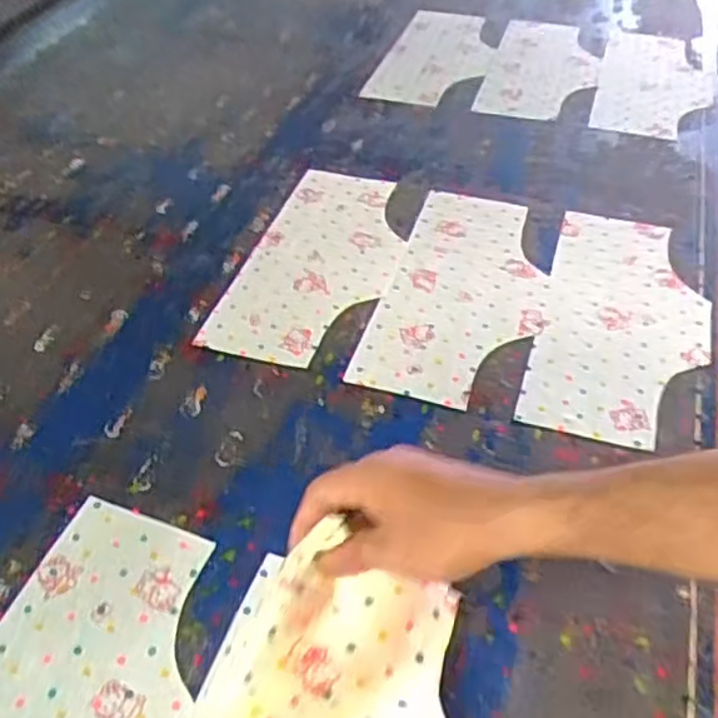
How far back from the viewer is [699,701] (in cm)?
46.9

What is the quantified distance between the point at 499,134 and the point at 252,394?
52.8 cm

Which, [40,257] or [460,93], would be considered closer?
[40,257]

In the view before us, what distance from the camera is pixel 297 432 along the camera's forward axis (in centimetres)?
63.0

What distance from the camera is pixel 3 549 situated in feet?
1.84

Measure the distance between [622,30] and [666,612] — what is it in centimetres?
102.9

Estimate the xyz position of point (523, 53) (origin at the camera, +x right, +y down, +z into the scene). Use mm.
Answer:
(252, -469, 1148)

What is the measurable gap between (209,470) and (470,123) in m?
0.63

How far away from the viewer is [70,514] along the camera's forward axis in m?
0.58

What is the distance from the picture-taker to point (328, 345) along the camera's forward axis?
0.70m

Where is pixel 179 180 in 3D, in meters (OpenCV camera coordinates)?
(-0.224, -0.222, 0.932)

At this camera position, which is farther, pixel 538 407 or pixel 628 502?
pixel 538 407

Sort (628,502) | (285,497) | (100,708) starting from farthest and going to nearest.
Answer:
1. (285,497)
2. (100,708)
3. (628,502)

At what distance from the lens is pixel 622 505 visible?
0.38 metres

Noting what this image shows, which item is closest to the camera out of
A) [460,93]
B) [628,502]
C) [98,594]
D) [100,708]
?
[628,502]

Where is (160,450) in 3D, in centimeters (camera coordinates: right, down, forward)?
(-16.4, 7.6, 61.8)

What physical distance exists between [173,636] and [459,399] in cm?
29.6

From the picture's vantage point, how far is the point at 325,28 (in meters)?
1.15

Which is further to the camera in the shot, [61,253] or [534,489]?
[61,253]

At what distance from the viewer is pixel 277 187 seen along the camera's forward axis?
90.6 cm

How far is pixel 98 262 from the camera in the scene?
2.652 ft

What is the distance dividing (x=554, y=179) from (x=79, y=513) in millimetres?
628

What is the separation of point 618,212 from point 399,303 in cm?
29.3
